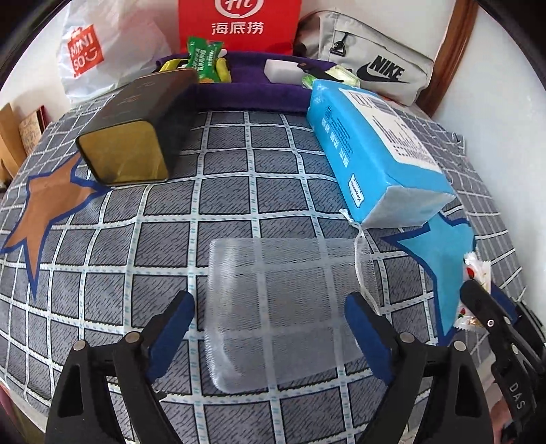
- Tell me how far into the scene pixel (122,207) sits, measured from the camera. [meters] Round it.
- 0.14 meters
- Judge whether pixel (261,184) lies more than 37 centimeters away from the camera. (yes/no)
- no
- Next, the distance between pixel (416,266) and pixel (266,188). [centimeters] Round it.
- 14 centimeters
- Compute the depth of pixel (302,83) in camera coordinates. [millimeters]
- 247 millimeters
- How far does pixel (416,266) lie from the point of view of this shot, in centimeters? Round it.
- 14 centimeters
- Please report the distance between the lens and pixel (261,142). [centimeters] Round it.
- 19 centimeters
